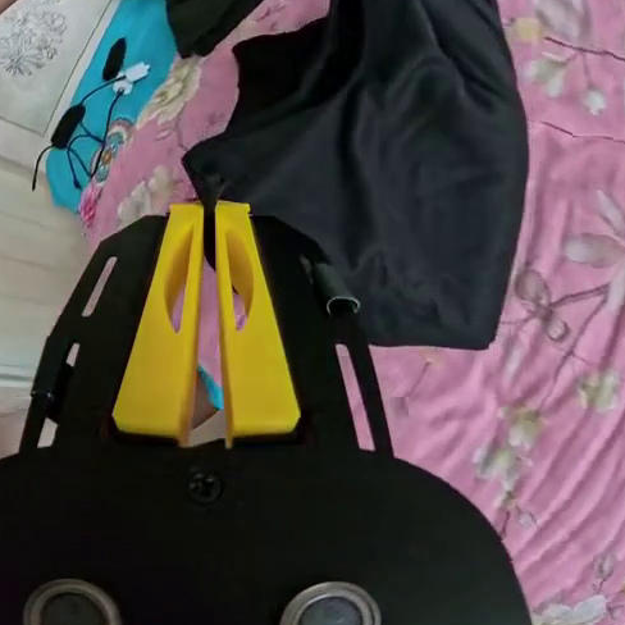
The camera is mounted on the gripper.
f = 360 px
### Please compute the straight-line distance between pixel <67, 287> and pixel <446, 450>. Report lengths in millimetres.
~1807 millimeters

### Report the depth value at pixel <58, 137>. Report lengths in millimetres.
~883 millimeters

### What's the z-distance of pixel <72, 23> from the camera in millimetres?
~754 millimeters

### From the camera's viewpoint, is pixel <67, 287> closer in than pixel <174, 185>?
no

### What depth would a depth sensor at the camera report for pixel <27, 124> in millimetres?
~854 millimeters

### Need depth of pixel <446, 450> from the camera. Report lengths in millimetres.
~355 millimeters

### Estimate the distance that separates pixel <72, 23> and pixel <27, 124>. Report lengths in millimetres.
~422 millimeters

### How far into the scene is pixel <226, 39>, counting from the camera in millimetres?
~562 millimeters

